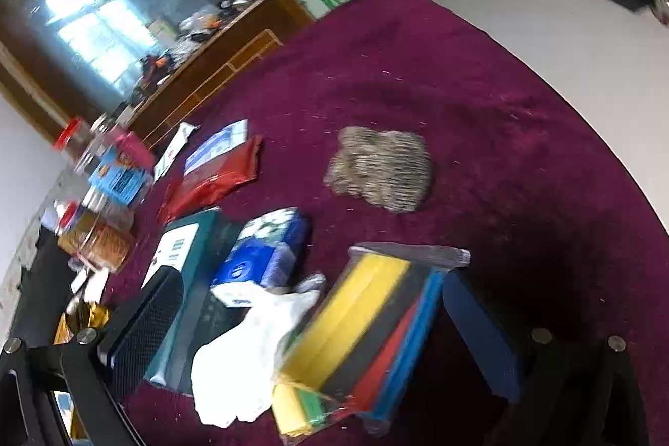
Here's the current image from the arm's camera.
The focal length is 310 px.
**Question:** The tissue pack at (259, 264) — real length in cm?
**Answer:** 8.4

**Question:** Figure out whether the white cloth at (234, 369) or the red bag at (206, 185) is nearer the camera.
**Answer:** white cloth

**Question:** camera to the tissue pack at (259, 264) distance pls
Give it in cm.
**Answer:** 19.7

